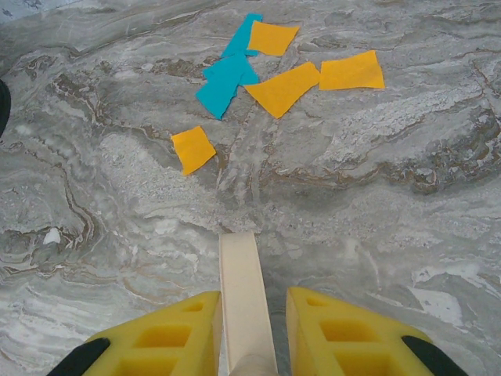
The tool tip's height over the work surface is 0.160 metres.
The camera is 0.257 metres above the work surface.
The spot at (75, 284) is 0.000 metres above the work surface.
